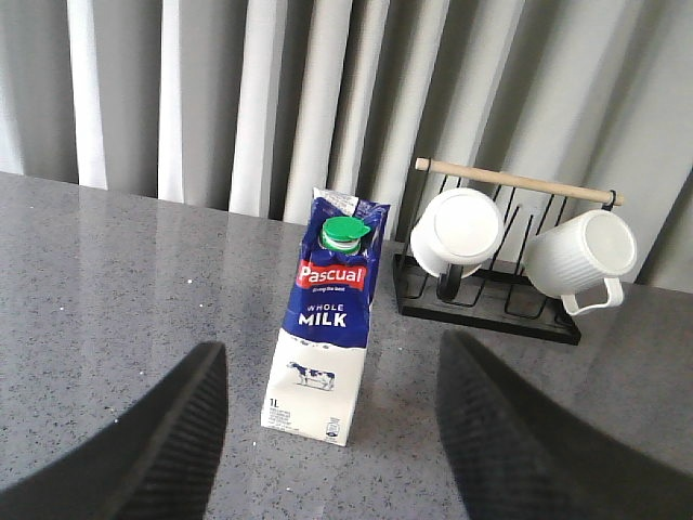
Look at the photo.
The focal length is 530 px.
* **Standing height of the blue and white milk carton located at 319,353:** 19.9 cm
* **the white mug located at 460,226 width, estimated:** 11.4 cm
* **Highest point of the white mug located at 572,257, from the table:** 16.5 cm
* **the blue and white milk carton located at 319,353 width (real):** 6.2 cm
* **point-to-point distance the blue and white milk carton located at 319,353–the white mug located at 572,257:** 33.1 cm
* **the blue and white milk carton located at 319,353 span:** 20.7 cm
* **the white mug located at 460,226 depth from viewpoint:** 57.4 cm
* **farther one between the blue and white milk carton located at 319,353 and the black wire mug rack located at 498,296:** the black wire mug rack
